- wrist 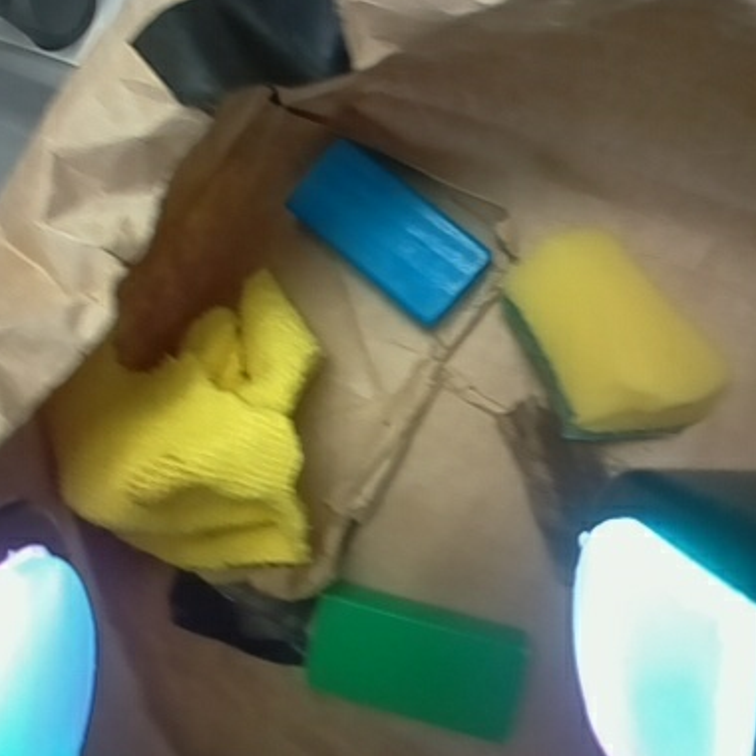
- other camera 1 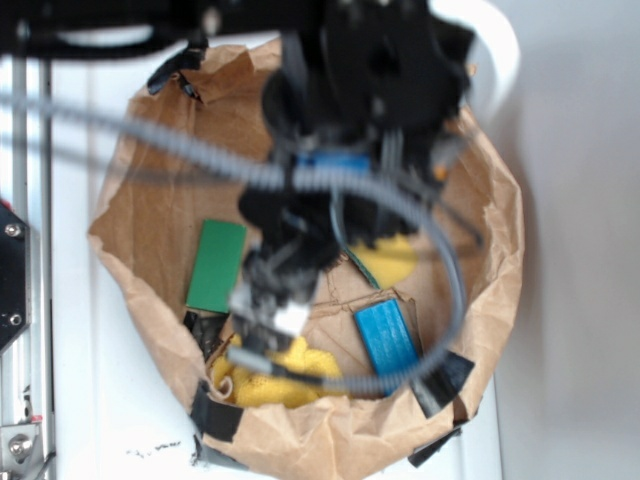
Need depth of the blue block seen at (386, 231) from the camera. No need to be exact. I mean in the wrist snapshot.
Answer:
201 mm
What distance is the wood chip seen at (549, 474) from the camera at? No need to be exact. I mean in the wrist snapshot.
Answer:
182 mm
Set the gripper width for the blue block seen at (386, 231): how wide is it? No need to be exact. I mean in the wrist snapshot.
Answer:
30 mm
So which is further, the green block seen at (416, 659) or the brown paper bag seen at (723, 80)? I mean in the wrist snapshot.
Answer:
the green block
